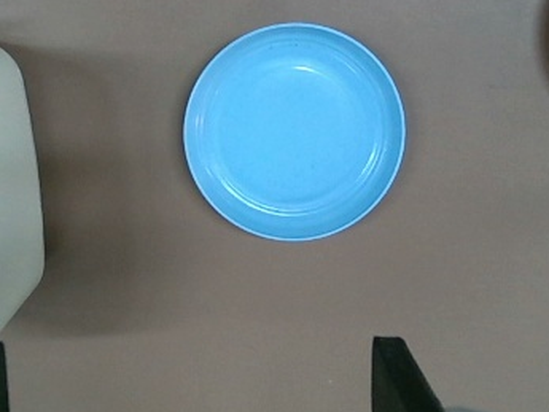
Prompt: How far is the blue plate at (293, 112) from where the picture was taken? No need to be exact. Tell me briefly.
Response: 57 cm, roughly.

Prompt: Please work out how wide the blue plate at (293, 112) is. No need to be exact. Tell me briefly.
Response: About 20 cm, judging by the image.

